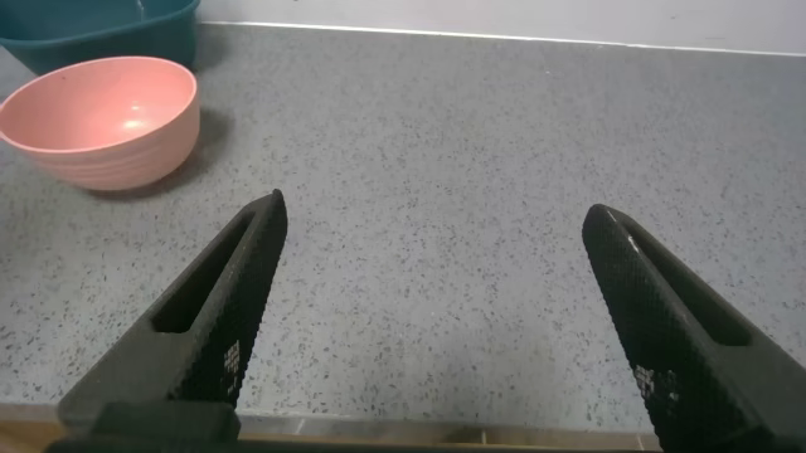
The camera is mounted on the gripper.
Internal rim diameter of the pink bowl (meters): 0.134
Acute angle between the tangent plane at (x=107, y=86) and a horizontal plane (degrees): 65
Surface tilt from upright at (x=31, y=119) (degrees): 17
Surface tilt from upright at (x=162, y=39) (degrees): 21
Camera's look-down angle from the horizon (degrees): 46
